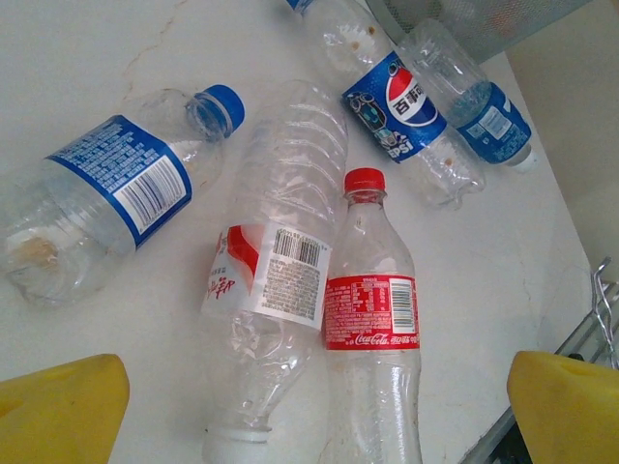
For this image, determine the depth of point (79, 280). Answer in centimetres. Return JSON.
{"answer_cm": 16}

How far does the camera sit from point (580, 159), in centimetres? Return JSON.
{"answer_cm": 58}

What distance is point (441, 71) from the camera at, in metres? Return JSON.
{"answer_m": 0.37}

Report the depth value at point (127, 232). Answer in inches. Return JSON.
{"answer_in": 7}

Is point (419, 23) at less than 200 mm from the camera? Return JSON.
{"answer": false}

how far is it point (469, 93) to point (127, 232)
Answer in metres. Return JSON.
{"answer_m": 0.35}

